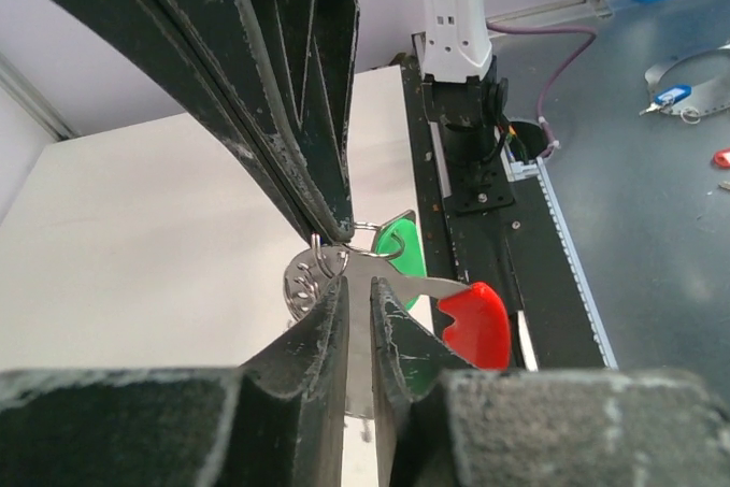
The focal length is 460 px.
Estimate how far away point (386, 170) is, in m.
0.64
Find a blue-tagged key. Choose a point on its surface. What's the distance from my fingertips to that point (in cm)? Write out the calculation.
Where the fingertips would meet: at (358, 286), depth ≈ 14.9 cm
Blue-tagged key: at (675, 94), depth ≈ 58.2 cm
Ahead = object depth − fingertip depth = 58.2 − 14.9 = 43.3 cm
Right of the fingertips ≈ 39.8 cm
Down from the fingertips ≈ -19.2 cm
Total distance = √(ahead² + right² + down²) = √(43.3² + 39.8² + (-19.2)²) = 61.9 cm
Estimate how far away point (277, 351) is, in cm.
8.7
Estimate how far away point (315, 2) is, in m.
0.13
